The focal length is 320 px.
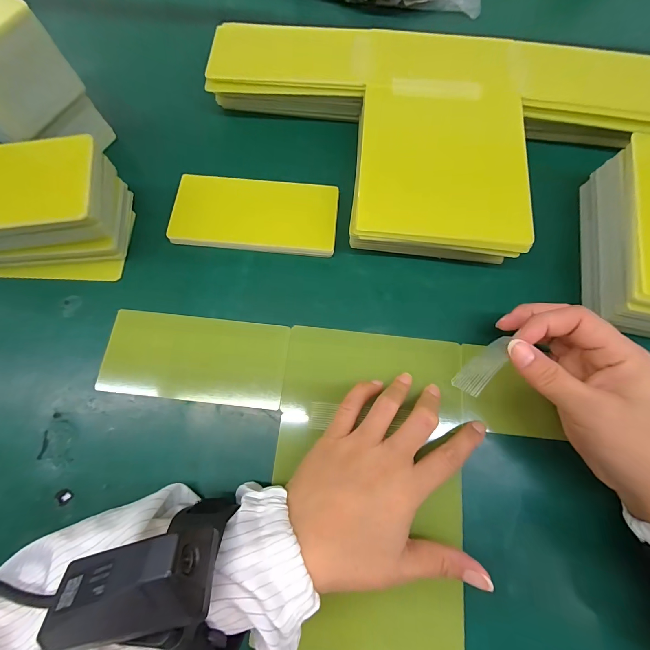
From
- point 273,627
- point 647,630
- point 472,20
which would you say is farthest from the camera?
point 472,20

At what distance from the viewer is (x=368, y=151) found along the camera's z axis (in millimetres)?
260

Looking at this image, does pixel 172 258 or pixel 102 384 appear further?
pixel 172 258

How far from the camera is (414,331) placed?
0.836ft

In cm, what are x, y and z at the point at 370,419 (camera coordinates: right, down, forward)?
(3.0, 6.3, 21.0)

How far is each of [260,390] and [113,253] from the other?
0.550 feet

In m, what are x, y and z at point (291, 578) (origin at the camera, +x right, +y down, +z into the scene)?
(-0.017, 0.129, 0.161)

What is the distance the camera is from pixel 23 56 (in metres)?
0.22

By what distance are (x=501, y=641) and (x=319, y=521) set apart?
0.15 metres

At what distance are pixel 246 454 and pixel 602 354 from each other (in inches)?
9.45

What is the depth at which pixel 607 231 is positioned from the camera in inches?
9.90

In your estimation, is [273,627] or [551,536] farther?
[551,536]

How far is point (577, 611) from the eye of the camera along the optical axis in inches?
8.16

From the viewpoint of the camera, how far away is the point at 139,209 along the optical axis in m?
0.29

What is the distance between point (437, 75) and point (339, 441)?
31.8cm

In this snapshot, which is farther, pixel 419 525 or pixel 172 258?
pixel 172 258

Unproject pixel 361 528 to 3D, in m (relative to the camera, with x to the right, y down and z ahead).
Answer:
(0.021, 0.117, 0.182)

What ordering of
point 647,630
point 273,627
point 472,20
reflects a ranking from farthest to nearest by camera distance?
point 472,20
point 647,630
point 273,627

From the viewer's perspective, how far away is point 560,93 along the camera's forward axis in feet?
0.98

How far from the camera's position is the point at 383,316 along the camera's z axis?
0.26m

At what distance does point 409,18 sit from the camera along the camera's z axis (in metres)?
0.36

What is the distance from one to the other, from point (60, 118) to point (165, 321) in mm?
187

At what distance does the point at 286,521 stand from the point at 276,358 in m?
0.11
